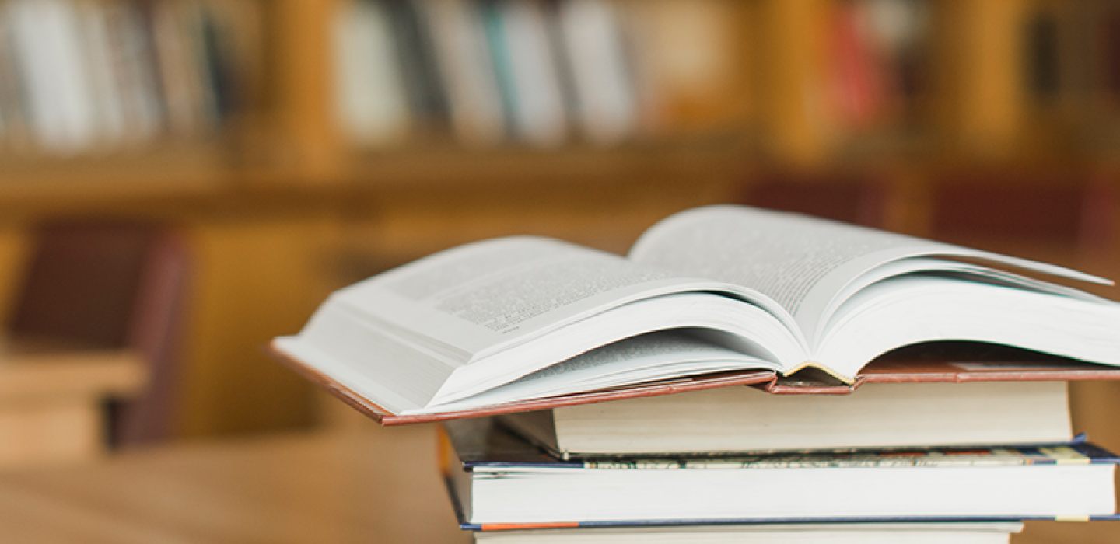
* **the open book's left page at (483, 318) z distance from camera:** 59.1 cm
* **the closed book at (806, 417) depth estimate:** 60.6 cm
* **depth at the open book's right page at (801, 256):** 62.3 cm
